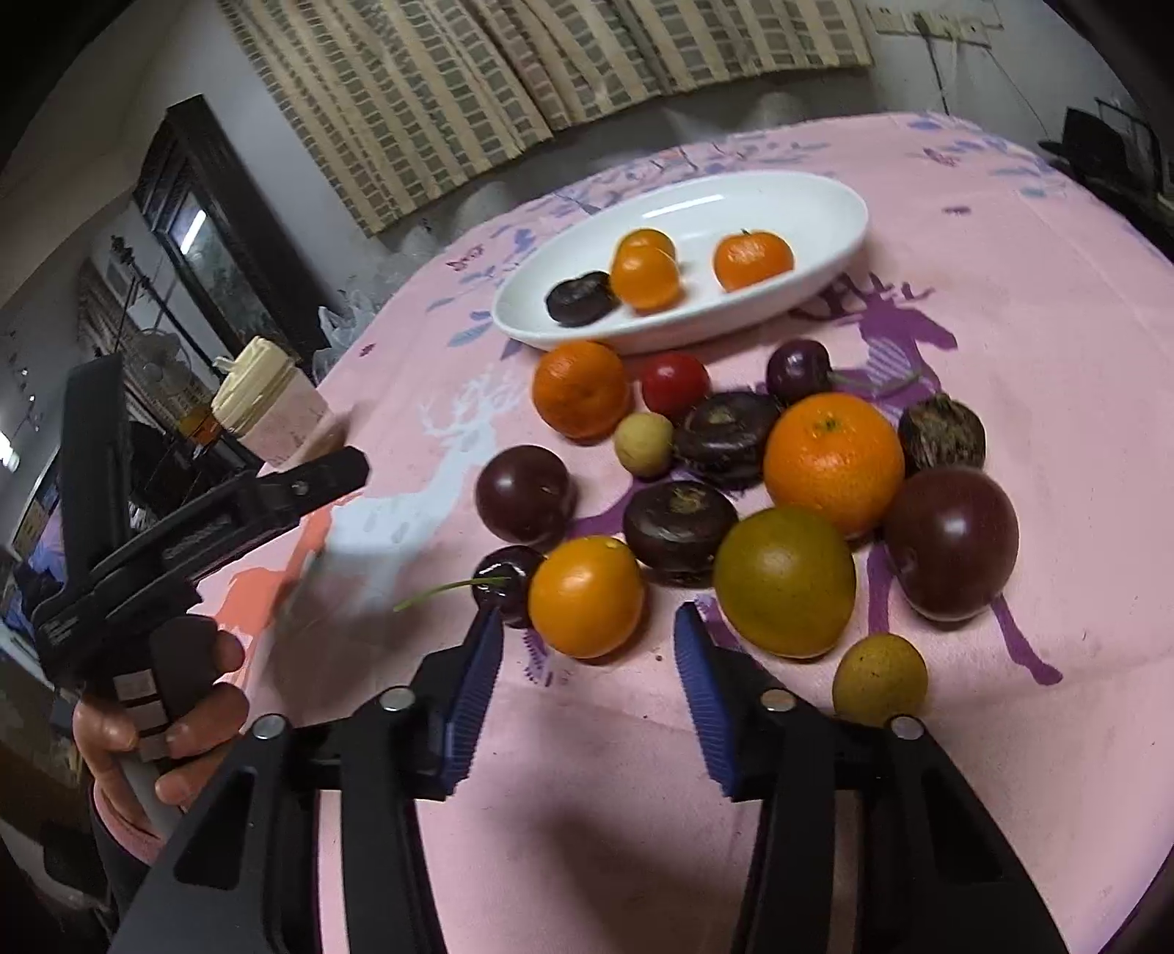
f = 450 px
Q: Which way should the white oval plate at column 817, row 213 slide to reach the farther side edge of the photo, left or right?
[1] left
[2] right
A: 1
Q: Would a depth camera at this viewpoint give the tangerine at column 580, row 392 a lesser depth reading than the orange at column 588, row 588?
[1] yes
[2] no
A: 2
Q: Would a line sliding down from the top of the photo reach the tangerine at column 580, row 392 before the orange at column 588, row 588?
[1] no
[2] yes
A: 2
